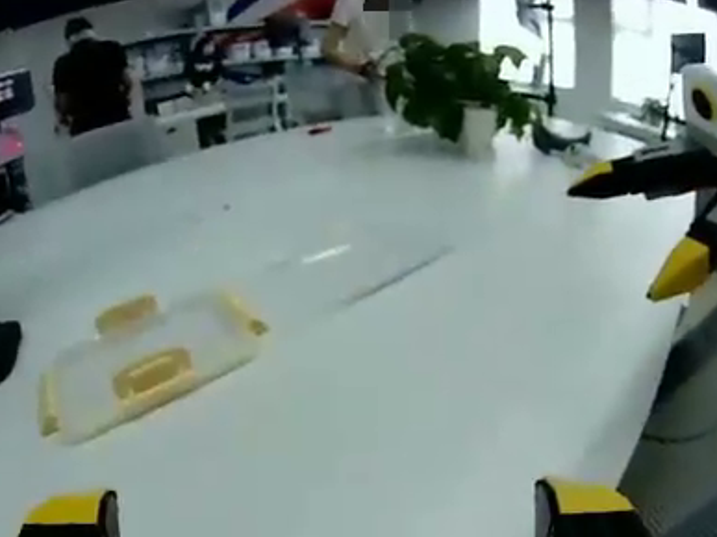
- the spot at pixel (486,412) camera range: 9.3 in
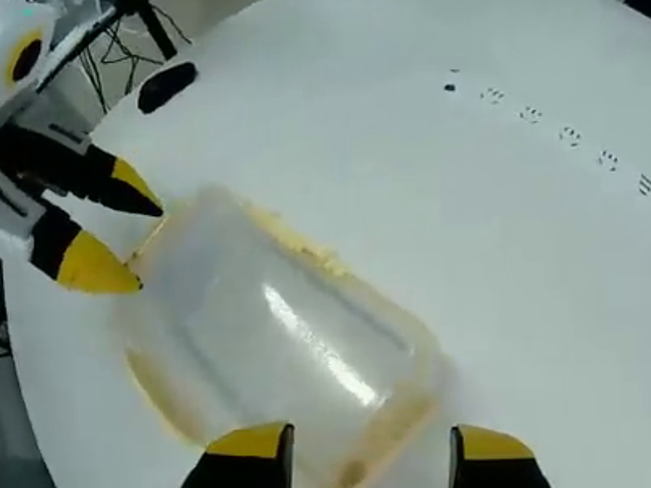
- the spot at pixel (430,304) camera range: 8.2 in
